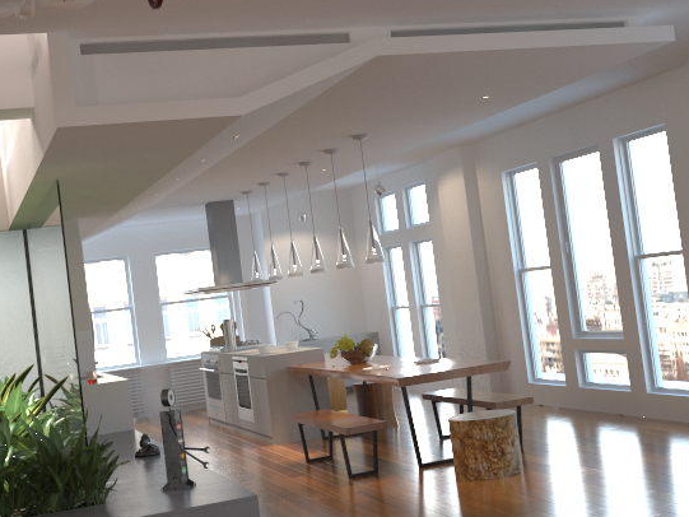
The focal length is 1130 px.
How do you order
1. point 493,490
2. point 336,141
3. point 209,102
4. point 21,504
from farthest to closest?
point 336,141, point 493,490, point 21,504, point 209,102

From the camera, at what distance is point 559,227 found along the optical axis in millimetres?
10386

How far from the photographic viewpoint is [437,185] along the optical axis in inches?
493

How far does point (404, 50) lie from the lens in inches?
227

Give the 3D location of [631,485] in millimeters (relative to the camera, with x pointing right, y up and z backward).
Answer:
(1704, -1350, -6723)

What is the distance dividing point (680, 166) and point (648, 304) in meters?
1.32

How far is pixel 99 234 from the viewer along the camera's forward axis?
1410 centimetres

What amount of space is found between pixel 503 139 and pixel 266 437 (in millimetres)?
3728

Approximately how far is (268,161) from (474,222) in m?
3.06

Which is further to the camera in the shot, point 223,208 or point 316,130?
point 223,208

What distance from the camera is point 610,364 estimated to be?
391 inches

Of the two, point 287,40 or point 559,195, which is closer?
point 287,40

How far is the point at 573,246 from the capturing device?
10304 millimetres

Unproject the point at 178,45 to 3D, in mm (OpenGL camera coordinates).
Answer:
(-815, 1052, -5554)

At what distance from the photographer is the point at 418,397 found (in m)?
13.1

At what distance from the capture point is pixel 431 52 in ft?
19.0

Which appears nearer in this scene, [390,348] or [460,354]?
[460,354]

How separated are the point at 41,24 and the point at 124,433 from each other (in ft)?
17.6

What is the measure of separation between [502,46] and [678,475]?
9.37 feet

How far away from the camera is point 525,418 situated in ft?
33.6

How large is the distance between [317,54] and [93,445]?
96.8 inches

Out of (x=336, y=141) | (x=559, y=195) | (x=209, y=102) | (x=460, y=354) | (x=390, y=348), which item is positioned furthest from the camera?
(x=390, y=348)

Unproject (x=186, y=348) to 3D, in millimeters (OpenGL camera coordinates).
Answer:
(-2140, -1214, -15391)
